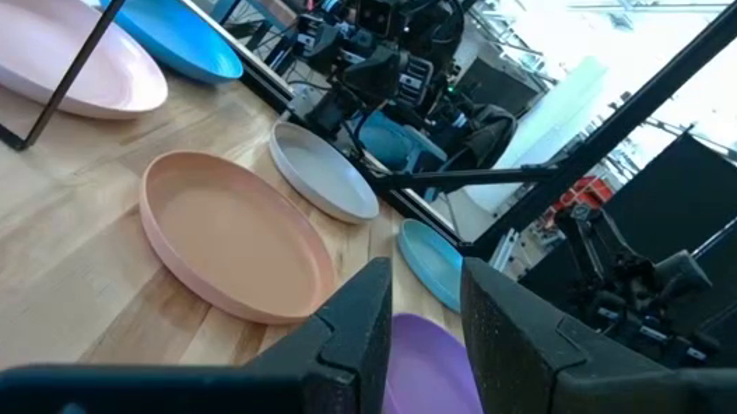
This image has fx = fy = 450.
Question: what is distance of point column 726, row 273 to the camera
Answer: About 227.9cm.

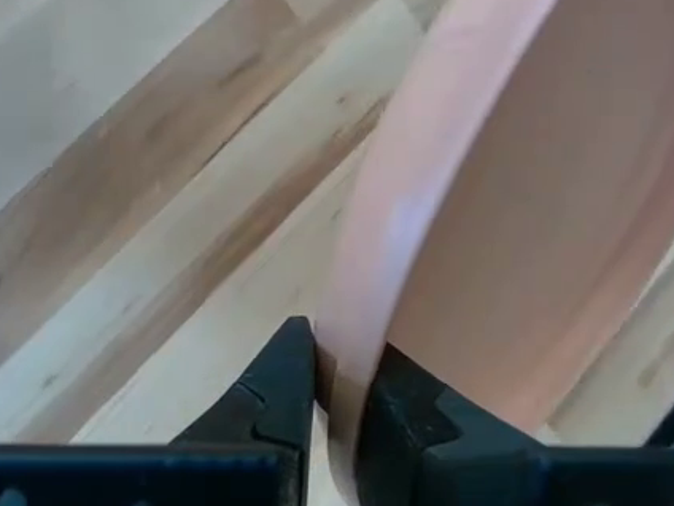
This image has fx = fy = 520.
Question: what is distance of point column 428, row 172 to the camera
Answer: About 7.6cm.

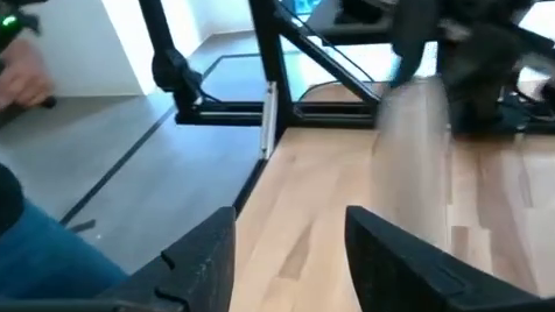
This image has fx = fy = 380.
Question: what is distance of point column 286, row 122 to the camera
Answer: About 79.7cm.

